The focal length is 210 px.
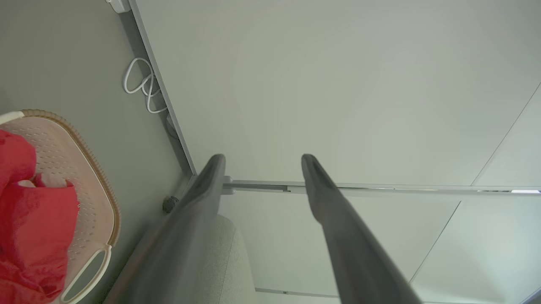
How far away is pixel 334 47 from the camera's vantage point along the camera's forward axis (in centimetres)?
58.5

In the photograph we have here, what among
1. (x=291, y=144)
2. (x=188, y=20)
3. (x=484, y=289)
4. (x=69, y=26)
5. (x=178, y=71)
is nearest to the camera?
(x=69, y=26)

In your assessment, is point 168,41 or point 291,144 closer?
point 168,41

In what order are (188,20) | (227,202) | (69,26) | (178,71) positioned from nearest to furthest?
(69,26) → (188,20) → (178,71) → (227,202)

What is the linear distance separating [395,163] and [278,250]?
2.857ft

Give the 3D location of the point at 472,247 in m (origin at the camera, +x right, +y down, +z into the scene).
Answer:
(1.030, 0.523, 0.994)

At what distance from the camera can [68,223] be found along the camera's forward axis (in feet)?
1.185

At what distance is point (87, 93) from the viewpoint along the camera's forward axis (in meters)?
0.506

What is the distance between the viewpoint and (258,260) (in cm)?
138.1

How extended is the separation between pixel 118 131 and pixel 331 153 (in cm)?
72.4

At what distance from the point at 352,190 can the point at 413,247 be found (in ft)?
1.873

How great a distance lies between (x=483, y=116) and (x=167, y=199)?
1.195 meters

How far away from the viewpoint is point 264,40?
1.936ft

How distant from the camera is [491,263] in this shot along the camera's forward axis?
42.08 inches

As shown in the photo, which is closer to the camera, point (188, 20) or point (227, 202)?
point (188, 20)

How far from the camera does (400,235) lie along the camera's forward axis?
1028 mm

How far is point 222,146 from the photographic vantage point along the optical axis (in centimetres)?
83.4

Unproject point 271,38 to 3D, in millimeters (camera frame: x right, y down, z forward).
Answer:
(4, -307, 584)

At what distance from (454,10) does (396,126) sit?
0.351 m

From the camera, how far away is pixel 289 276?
148.5 centimetres

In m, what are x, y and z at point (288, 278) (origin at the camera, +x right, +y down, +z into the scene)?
(0.133, 0.997, 1.512)

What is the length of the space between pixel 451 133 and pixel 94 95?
1116 mm

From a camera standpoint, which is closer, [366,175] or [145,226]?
[145,226]
